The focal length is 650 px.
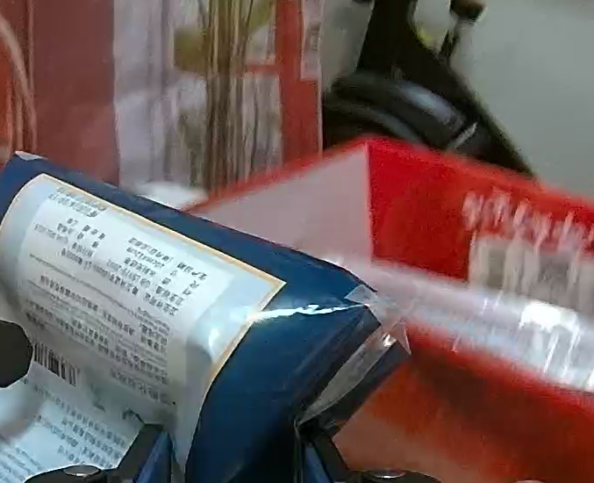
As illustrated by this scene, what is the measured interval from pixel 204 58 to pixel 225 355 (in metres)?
0.709

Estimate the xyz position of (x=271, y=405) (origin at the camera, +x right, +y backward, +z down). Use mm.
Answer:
(-5, -127, 32)

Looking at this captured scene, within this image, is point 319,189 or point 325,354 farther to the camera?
point 319,189

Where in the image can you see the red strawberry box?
(547, 378)

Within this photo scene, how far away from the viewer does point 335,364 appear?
0.436 feet

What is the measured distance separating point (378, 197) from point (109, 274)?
1.288 ft

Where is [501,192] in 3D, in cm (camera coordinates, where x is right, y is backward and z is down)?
(14.5, -44.9, -3.6)

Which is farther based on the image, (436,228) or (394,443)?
(436,228)

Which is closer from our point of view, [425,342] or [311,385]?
[311,385]

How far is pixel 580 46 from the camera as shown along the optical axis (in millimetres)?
1101

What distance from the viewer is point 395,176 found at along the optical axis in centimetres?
50.1

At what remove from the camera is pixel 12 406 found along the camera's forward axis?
15.5cm

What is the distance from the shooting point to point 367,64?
106.2 centimetres

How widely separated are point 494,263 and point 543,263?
3.9 centimetres

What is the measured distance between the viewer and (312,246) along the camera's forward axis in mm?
470

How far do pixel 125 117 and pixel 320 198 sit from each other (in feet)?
1.098

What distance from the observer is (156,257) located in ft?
0.453

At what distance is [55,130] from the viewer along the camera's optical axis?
63.4cm
